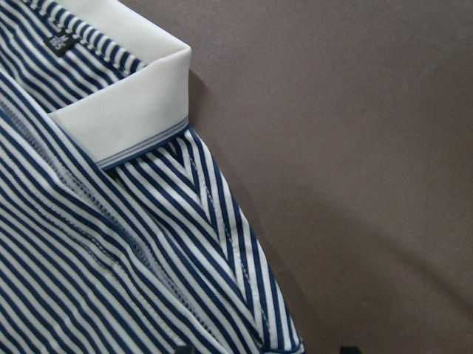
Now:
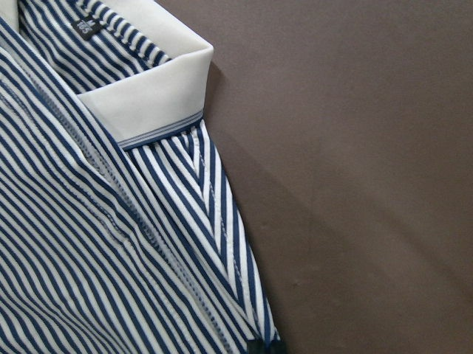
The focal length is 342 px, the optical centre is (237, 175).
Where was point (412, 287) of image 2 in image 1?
out of view
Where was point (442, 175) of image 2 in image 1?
out of view
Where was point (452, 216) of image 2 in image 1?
out of view
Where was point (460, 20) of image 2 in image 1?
out of view
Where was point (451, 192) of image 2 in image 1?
out of view
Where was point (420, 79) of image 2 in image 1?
out of view
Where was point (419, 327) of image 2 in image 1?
out of view
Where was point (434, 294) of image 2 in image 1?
out of view
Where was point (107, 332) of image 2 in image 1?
out of view
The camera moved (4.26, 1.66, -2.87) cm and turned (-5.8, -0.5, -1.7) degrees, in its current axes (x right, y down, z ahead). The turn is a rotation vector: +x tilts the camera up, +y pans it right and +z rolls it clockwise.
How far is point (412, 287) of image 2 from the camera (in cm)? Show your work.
Same point in image 1: out of view, so can't triangulate
Depth by eye ≈ 17.9 cm
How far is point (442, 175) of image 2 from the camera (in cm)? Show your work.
Same point in image 1: out of view, so can't triangulate
Depth by eye ≈ 17.9 cm
